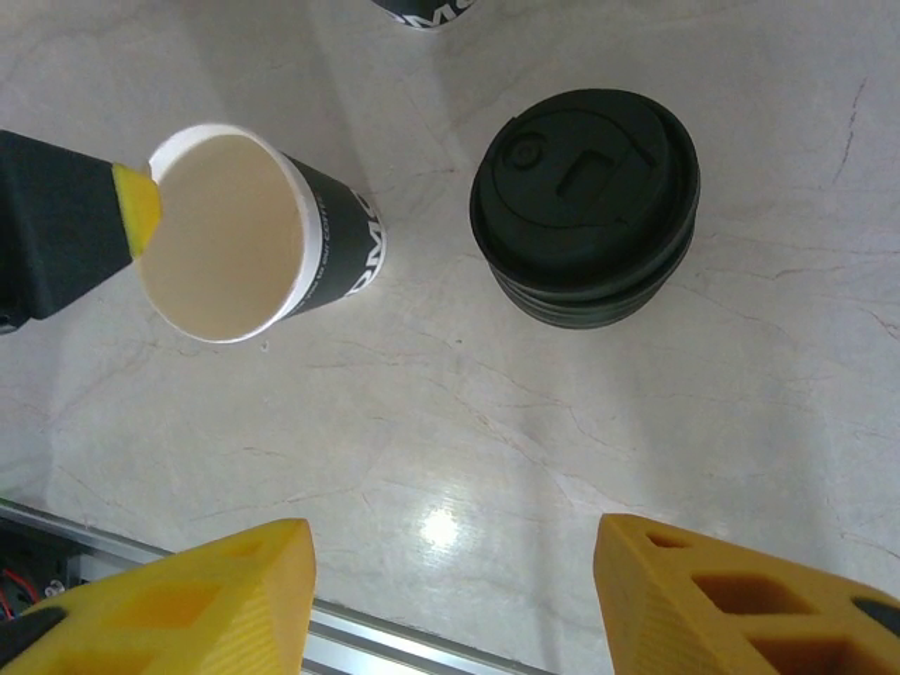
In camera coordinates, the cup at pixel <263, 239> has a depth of 0.224 m.
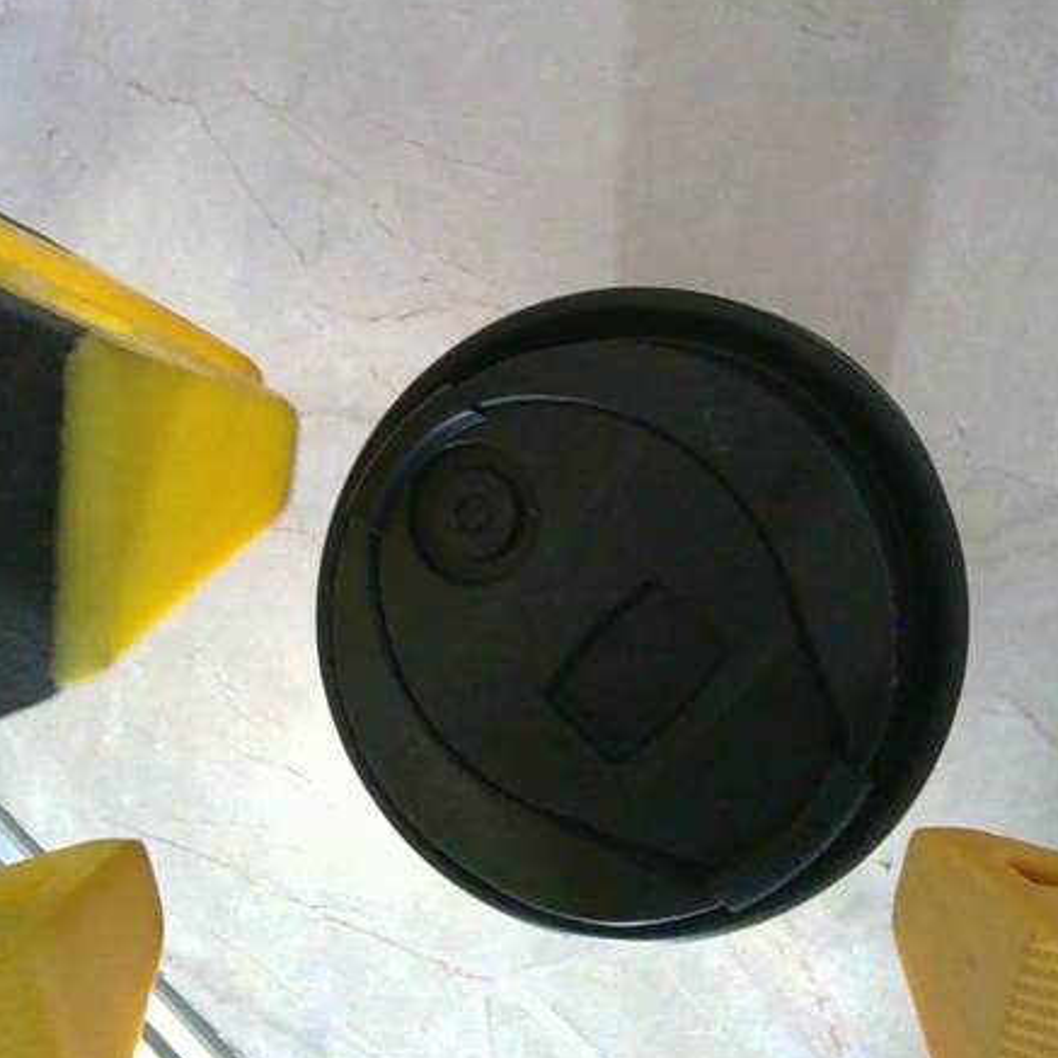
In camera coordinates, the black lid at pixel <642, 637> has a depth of 0.115 m.
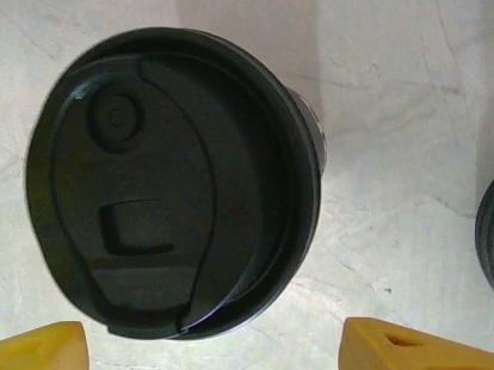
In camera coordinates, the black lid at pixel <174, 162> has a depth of 0.112 m.
